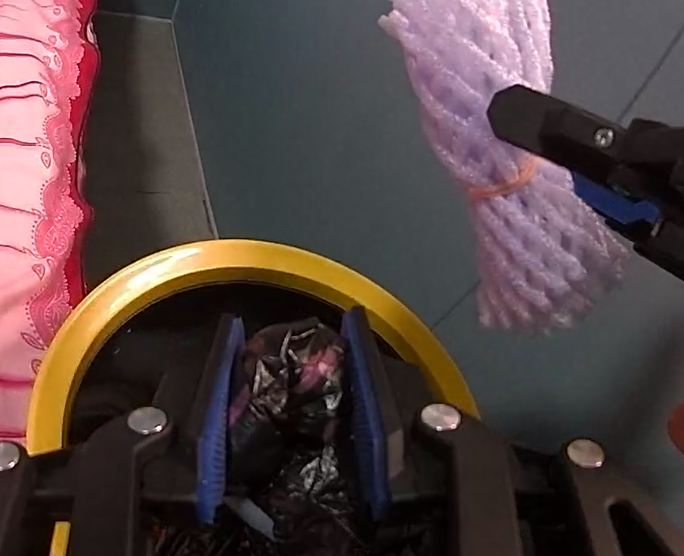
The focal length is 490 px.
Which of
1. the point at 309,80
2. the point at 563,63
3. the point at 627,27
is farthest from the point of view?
the point at 309,80

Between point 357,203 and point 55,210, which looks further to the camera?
point 357,203

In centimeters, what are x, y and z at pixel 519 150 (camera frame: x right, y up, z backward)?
(5.6, 3.8, -14.1)

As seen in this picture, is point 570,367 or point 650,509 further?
point 570,367

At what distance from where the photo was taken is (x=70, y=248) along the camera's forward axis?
353mm

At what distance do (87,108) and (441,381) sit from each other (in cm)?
45.8

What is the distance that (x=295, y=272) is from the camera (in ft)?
1.065

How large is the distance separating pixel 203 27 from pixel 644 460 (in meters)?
1.326

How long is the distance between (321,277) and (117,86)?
1.147 metres

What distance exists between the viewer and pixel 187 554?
89mm

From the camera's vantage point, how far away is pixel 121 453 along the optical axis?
7.0cm

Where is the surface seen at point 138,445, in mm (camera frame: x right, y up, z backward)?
(-33, -29, -72)

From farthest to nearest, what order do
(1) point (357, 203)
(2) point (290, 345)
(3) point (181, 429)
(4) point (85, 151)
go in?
1. (4) point (85, 151)
2. (1) point (357, 203)
3. (2) point (290, 345)
4. (3) point (181, 429)

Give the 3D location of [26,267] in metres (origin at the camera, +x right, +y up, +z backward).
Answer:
(-0.229, 0.000, -0.301)

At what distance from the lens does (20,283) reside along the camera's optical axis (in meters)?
0.289

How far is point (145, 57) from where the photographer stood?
128.3 cm

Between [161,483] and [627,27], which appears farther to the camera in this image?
[627,27]

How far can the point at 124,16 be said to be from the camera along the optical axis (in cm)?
138.5

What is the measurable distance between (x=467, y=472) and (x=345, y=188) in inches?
22.01

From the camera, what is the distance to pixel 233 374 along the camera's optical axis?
0.330 feet

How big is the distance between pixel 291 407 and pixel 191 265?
0.204 metres

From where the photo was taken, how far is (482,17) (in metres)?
0.133

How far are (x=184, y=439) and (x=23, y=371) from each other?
0.852 feet
